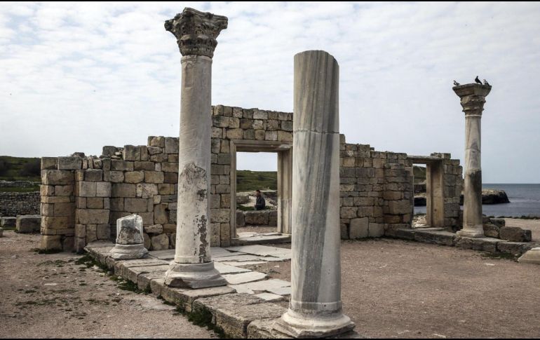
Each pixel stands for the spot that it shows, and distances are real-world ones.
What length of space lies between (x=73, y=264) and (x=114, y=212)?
1901 millimetres

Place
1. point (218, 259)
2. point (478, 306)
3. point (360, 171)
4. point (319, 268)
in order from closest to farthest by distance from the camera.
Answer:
point (319, 268)
point (478, 306)
point (218, 259)
point (360, 171)

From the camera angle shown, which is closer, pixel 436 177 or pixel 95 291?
pixel 95 291

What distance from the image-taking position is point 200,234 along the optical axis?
6836 mm

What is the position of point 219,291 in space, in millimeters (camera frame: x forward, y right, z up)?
(6320, -676, -1635)

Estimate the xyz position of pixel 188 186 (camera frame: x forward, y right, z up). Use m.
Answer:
(6.82, -1.19, -0.23)

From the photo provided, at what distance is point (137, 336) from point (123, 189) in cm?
673

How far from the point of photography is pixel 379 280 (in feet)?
26.5

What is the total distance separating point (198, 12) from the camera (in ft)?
22.9

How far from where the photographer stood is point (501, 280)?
8305mm

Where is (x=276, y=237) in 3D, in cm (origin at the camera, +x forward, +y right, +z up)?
(1306, 19, -188)

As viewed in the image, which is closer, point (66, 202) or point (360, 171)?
point (66, 202)

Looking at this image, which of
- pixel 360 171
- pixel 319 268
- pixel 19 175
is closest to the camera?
pixel 319 268

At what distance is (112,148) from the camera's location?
464 inches

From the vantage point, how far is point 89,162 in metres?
11.2

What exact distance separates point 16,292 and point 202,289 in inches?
120

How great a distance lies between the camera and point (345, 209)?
47.6ft

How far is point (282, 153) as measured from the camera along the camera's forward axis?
45.1 ft

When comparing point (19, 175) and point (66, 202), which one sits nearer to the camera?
point (66, 202)

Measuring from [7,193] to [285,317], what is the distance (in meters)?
24.5

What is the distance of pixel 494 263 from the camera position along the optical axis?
10.2 meters

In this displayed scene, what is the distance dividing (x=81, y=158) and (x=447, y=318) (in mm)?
9059

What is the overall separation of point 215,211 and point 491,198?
216 ft
